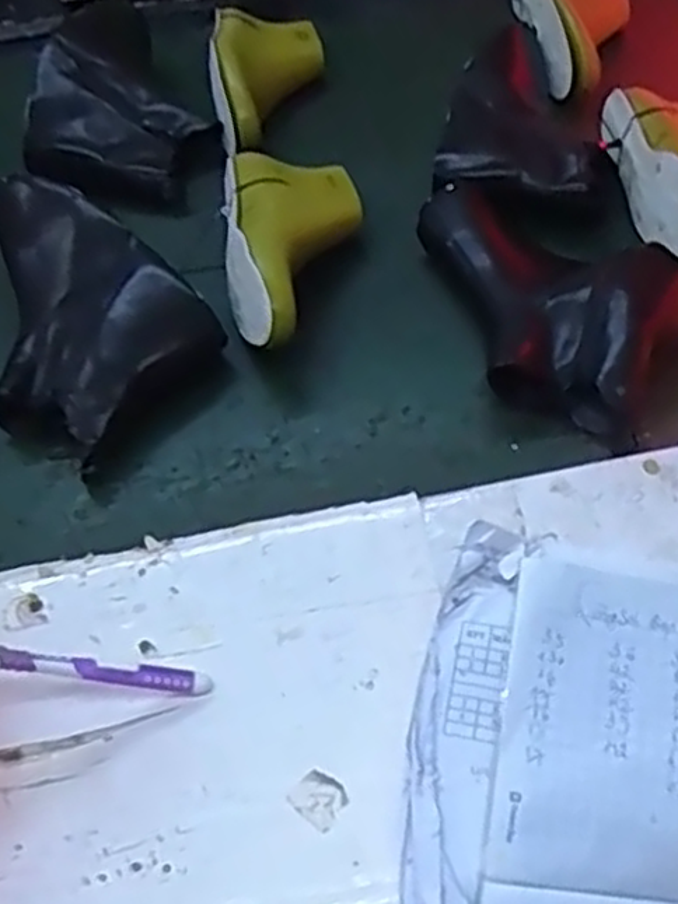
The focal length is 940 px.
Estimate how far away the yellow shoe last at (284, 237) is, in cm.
74.2
